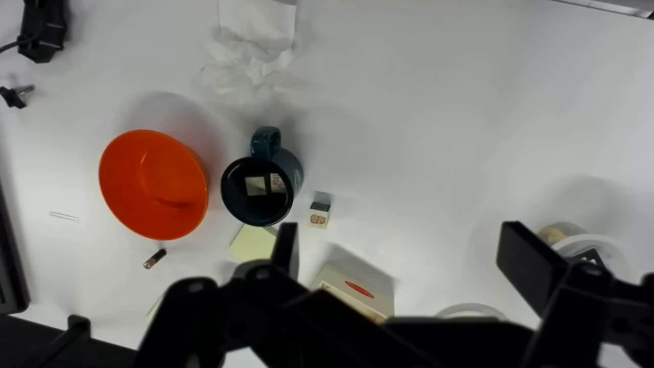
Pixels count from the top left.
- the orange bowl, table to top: 6 centimetres
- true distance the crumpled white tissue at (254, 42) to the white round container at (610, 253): 56 centimetres
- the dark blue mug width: 9 centimetres
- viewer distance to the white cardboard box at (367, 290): 60 centimetres
